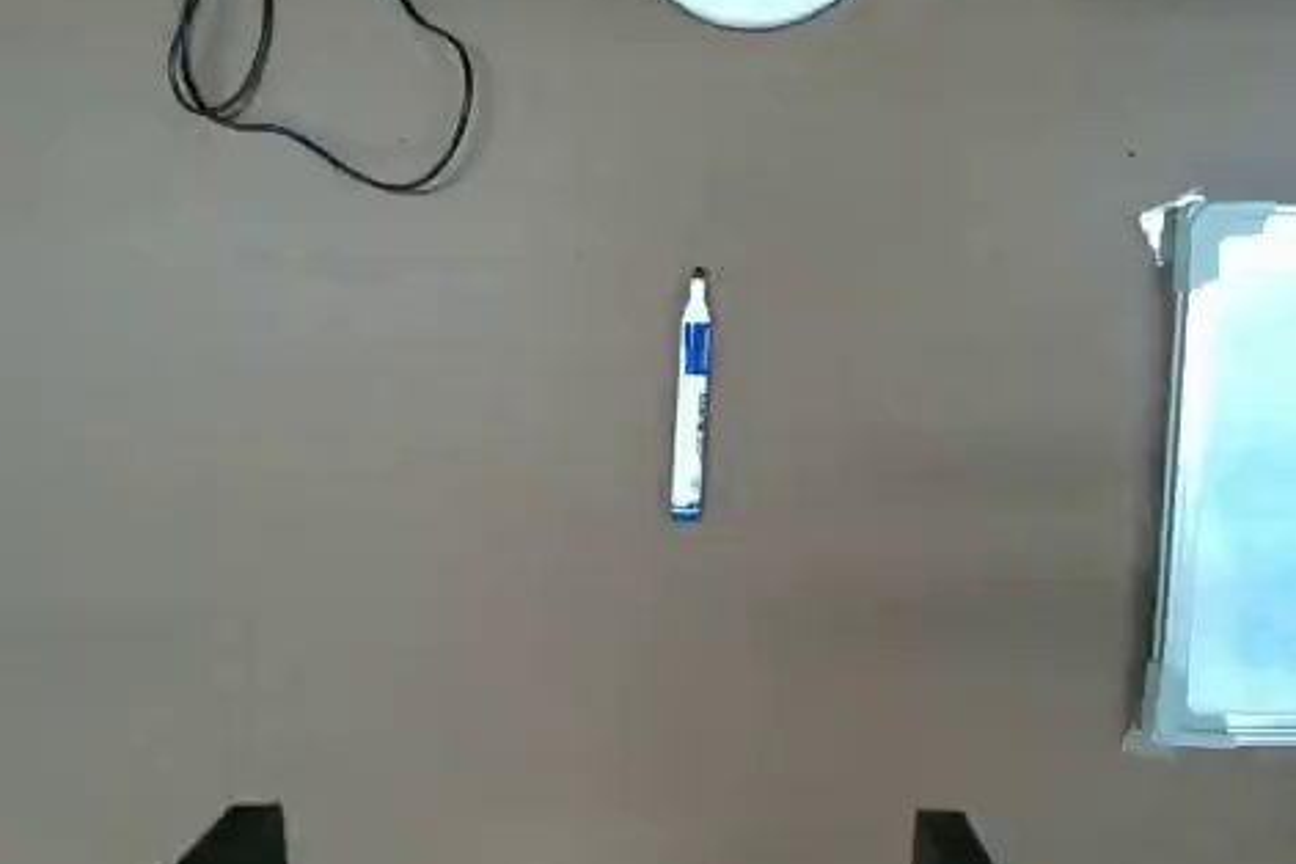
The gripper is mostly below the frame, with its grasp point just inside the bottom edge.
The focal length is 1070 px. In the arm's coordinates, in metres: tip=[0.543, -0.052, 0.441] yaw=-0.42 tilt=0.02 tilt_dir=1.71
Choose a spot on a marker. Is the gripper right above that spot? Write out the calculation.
Marker: pixel (697, 320)
Spot straight below the gripper: (670, 486)
Error right in the picture ≈ 0.016 m
Error up in the picture ≈ 0.090 m
Picture right, in the arm's axes = (cos(yaw), sin(yaw)) = (cos(-0.42), sin(-0.42)) = (0.913, -0.408)
Picture up, in the arm's axes = (-sin(yaw), cos(yaw)) = (0.408, 0.913)
Move = error right · picture right + error up · picture up = 0.016 · (0.913, -0.408) + 0.090 · (0.408, 0.913) = (0.051, 0.076) m
Target = tip + move = (0.543, -0.052) + (0.051, 0.076) = (0.594, 0.024) m
Length of the move = √(0.051² + 0.076²) = 0.092 m
Lined up (within 0.02 m)? 0.092 ≥ 0.02, so no
